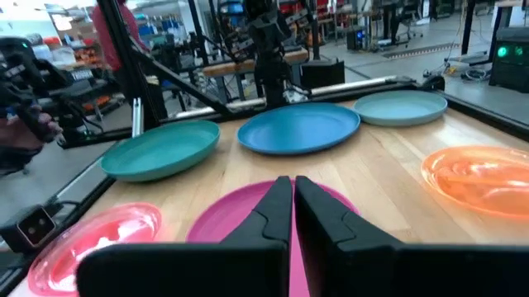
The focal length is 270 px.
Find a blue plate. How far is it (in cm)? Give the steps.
Pixel: (300, 128)
Opposite edges: (239, 140), (359, 118)
Apparent size = √((359 − 239)² + (140 − 118)²) = 122 px
Physical size ≈ 25.1 cm
Distance = focal length × physical size ÷ apparent size = 270 × 25.1 ÷ 122 = 55.5 cm
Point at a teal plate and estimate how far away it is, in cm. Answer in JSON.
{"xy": [393, 108], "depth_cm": 59.9}
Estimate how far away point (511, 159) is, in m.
0.364
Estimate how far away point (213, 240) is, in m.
0.317
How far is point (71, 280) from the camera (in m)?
0.306
